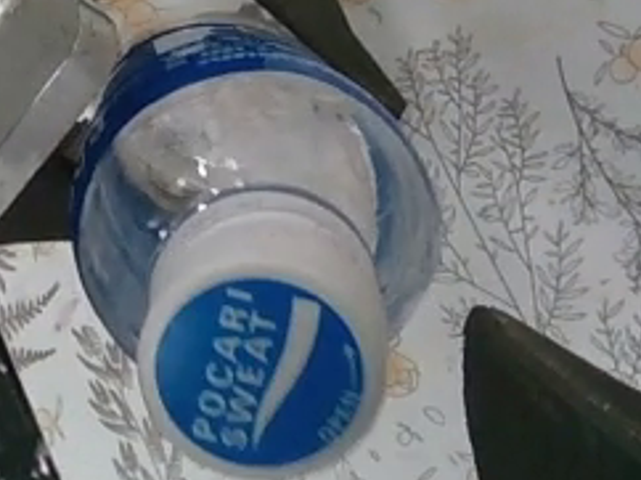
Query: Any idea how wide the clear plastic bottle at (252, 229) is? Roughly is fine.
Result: 57 millimeters.
